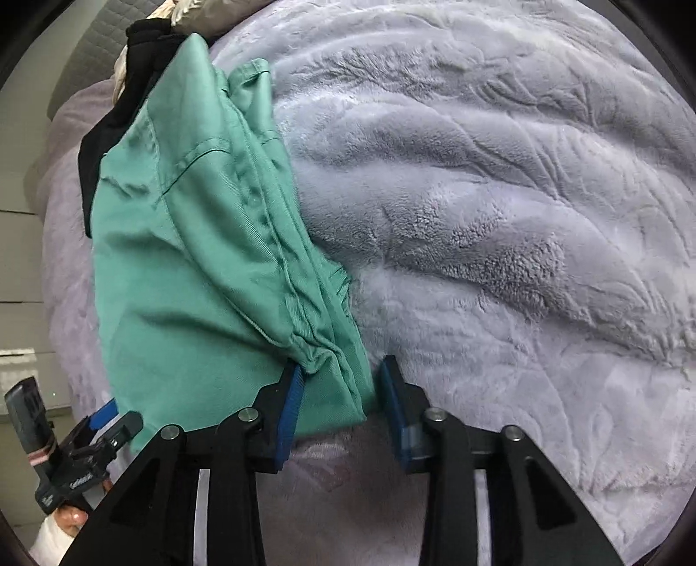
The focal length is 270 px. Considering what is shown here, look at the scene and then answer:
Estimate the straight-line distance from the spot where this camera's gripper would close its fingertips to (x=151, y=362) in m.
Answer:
0.118

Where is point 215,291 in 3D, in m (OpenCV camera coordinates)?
(-0.064, -0.002, 0.126)

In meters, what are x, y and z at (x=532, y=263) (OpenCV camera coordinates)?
(0.072, -0.012, 0.082)

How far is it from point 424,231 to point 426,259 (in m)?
0.012

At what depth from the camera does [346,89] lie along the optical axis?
0.130 metres

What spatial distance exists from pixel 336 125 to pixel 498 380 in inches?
5.84

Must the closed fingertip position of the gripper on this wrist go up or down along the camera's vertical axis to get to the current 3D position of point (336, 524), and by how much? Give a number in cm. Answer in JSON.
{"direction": "down", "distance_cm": 8.6}

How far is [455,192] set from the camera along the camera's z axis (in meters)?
0.101

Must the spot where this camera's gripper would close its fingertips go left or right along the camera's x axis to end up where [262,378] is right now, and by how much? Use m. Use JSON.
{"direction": "left", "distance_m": 0.038}

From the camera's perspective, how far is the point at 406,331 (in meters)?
0.108

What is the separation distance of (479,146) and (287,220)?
98 mm

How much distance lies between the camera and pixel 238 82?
0.168 m

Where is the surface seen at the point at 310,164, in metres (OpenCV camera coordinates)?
(-0.018, -0.074, 0.138)

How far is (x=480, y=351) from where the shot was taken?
0.091m

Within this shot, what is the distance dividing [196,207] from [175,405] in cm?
11.3

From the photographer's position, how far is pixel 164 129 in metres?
0.147

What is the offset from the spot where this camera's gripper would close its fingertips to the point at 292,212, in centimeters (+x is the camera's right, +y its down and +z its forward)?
(-2.6, -7.9, 0.2)

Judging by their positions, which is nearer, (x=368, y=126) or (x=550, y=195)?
(x=550, y=195)

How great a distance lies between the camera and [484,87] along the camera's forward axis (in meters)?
0.092

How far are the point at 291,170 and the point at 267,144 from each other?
2.9 cm

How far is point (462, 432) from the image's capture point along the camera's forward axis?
66mm

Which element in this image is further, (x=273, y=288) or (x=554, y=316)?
(x=273, y=288)

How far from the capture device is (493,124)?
91 millimetres

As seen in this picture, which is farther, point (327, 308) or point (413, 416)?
point (327, 308)

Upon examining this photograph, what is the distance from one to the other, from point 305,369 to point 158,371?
96mm
